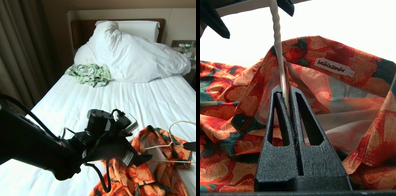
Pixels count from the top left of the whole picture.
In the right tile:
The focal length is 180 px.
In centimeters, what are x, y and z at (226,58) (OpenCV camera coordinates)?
(-20.0, -11.1, 47.0)

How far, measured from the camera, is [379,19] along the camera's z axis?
0.584m

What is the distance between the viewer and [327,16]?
650 mm

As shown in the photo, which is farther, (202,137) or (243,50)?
(243,50)

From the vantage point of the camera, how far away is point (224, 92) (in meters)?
0.313

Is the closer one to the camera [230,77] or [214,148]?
[214,148]

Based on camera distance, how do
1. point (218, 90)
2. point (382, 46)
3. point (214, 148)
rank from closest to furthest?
point (214, 148) < point (218, 90) < point (382, 46)

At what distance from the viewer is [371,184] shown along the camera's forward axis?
208mm

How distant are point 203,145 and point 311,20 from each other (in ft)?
1.808

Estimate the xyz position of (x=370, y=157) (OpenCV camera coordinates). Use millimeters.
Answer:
(81, 68, 212)

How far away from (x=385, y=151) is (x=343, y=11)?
0.603m

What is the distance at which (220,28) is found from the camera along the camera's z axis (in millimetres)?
190

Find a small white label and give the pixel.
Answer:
(334, 66)

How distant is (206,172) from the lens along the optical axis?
8.56 inches

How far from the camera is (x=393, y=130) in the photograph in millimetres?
215

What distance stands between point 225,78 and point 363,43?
36.4 cm

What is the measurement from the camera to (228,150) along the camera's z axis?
22.3cm

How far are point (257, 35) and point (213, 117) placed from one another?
0.362m
